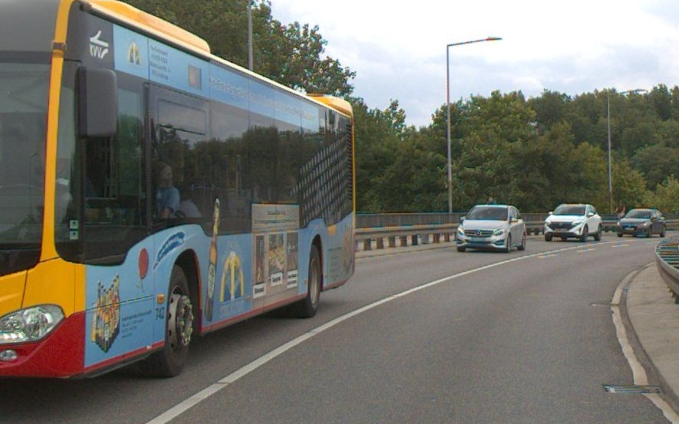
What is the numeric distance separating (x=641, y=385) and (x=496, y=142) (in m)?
69.0

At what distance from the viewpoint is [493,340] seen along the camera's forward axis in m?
14.3

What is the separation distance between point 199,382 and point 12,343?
1924 millimetres

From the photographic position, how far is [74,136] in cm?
1025

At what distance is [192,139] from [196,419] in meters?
8.32

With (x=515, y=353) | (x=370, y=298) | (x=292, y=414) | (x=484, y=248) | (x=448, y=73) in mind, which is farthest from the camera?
(x=448, y=73)

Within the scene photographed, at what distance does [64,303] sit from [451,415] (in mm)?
2940

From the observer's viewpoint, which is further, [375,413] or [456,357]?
[456,357]

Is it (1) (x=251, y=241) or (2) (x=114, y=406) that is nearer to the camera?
(2) (x=114, y=406)

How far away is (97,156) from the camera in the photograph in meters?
9.35

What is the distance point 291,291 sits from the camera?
1529 centimetres

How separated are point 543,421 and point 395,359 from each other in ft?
11.8

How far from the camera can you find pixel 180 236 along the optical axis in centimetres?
1101

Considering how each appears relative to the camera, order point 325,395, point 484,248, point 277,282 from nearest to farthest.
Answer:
point 325,395
point 277,282
point 484,248

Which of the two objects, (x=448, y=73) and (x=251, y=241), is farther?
(x=448, y=73)

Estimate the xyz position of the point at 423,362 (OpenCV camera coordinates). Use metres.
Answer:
(0.82, 1.40, 12.15)

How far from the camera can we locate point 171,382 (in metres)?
10.7

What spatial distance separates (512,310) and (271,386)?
346 inches

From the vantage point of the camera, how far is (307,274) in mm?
16113

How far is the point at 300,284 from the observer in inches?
619

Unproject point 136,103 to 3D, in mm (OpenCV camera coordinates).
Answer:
(-1500, -771, 9390)

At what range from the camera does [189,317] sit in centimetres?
1144

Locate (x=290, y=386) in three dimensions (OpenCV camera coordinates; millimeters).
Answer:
(-411, 1402, 10604)
